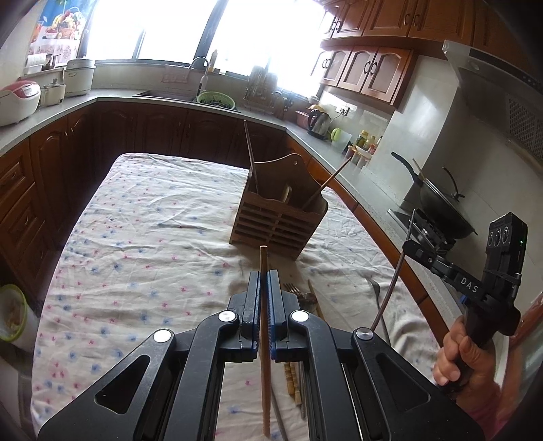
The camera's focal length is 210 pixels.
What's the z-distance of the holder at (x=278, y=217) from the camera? 36.0 cm
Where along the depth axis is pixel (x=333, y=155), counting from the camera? 118.5 cm
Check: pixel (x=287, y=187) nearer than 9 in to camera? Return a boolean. false
